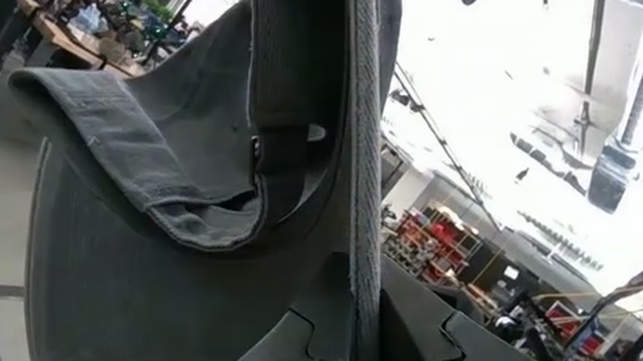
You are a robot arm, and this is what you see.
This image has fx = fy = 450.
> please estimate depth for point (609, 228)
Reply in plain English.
Its depth is about 4.03 m.
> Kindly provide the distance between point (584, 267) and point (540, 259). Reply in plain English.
I'd say 0.38 m.
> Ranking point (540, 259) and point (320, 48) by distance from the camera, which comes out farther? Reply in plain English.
Point (540, 259) sits farther back.
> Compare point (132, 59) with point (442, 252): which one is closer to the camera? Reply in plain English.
It's point (132, 59).
